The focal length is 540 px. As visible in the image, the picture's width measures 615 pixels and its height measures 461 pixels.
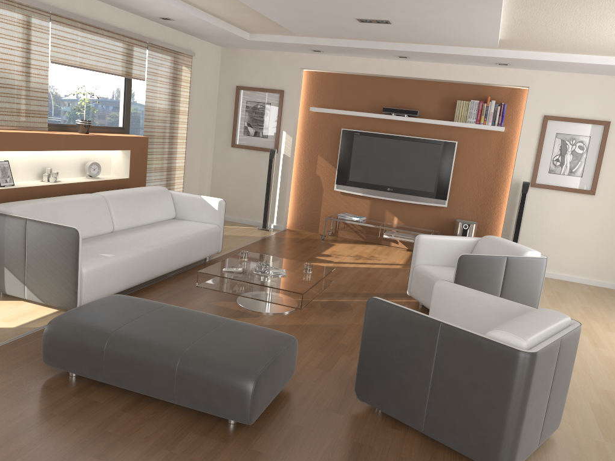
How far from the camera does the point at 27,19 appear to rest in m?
4.54

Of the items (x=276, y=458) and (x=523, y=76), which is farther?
(x=523, y=76)

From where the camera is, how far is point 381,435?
279 cm

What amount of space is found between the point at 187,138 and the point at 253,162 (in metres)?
1.04

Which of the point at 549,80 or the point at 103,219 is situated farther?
the point at 549,80

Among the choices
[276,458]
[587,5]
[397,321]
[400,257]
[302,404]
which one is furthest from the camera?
[400,257]

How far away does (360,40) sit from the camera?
6318mm

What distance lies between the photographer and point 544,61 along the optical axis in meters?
5.83

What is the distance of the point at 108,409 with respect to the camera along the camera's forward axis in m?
2.75

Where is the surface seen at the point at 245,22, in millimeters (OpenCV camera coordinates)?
(-697, -2336, 6004)

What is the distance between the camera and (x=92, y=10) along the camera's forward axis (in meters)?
5.25

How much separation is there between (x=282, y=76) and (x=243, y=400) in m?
5.77

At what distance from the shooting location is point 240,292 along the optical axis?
426cm

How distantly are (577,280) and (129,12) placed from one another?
20.1 feet

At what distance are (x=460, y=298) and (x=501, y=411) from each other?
968 mm

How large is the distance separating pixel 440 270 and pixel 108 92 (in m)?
4.10

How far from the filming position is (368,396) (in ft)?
9.80

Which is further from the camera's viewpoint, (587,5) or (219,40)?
(219,40)

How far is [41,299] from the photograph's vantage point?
12.8ft

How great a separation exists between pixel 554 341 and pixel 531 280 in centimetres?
215

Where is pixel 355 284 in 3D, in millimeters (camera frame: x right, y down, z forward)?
(491, 553, 5510)

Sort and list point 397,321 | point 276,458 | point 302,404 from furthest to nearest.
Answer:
point 302,404 → point 397,321 → point 276,458

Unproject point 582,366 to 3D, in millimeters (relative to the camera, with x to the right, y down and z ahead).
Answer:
(2062, 1022, 4025)
